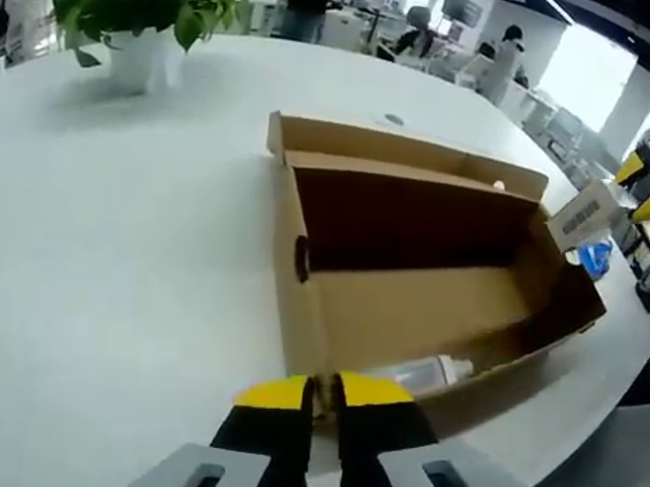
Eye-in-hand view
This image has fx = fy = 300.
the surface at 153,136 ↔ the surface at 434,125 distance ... 54 cm
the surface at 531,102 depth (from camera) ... 338 cm
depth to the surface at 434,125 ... 58 cm
